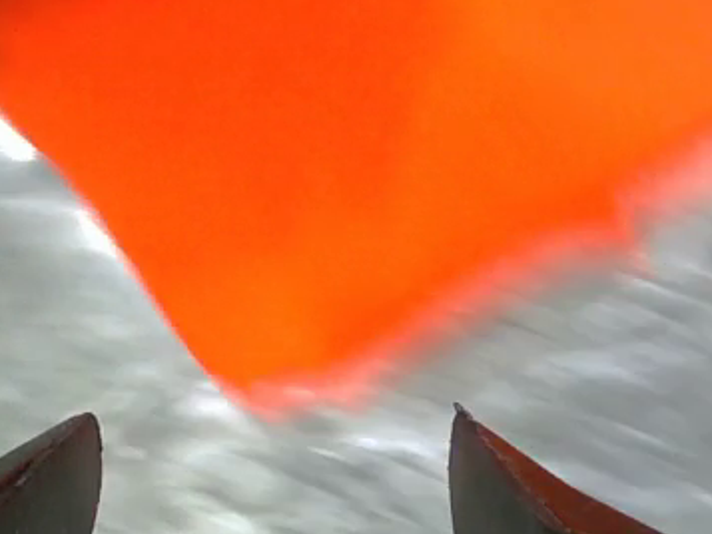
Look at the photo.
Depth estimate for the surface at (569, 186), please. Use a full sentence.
The surface at (569, 186) has a depth from the camera of 22.4 cm.
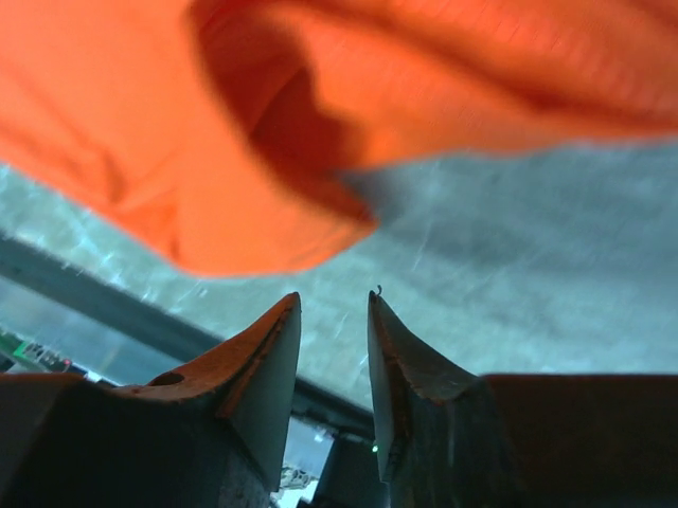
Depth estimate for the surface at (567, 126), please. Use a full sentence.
The surface at (567, 126) has a depth from the camera of 9.9 cm.
